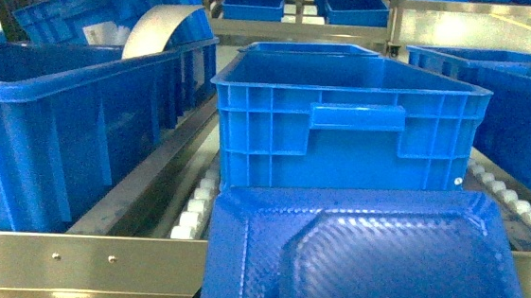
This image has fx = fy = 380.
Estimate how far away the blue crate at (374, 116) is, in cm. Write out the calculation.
Actual size ≈ 29.5 cm
Edge pixels: (219, 115), (480, 117)
Apparent size = √((480 - 219)² + (117 - 115)²) = 261 px
Distance = focal length · actual size / apparent size = 380 · 29.5 / 261 = 43.0 cm
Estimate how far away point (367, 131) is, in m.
0.435
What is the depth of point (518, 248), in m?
0.468
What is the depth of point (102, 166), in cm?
50.1
